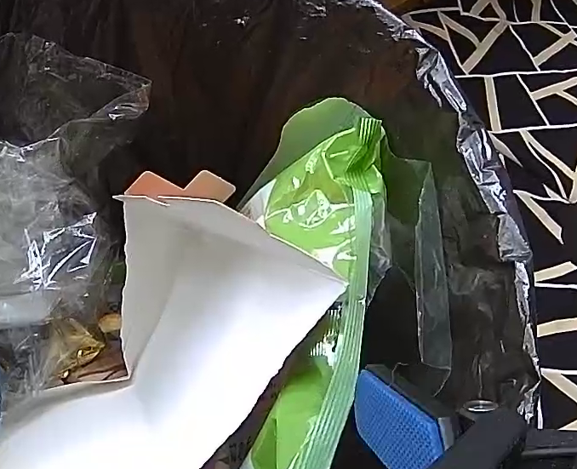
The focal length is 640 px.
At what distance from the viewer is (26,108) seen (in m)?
0.270

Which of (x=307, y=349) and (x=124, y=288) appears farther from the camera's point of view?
(x=124, y=288)

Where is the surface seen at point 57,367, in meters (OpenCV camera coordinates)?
(-0.112, 0.066, 0.293)

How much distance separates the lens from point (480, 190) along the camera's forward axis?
19.2cm

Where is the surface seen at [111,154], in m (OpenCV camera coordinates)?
(-0.082, -0.038, 0.288)

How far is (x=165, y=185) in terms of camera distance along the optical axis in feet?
0.939

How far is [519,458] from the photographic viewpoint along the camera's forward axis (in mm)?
90

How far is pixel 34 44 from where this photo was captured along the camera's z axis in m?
0.265

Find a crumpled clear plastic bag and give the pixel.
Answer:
(16, 210)

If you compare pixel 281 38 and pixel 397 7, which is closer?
pixel 281 38

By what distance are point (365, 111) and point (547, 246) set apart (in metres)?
0.275

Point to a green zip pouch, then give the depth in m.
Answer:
(326, 209), 0.236 m

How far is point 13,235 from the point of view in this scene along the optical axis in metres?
0.255

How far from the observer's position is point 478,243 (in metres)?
0.191

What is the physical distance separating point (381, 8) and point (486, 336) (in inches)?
4.95

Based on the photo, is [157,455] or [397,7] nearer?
[157,455]

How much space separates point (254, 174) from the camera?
31.1 centimetres

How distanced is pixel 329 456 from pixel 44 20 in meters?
0.219
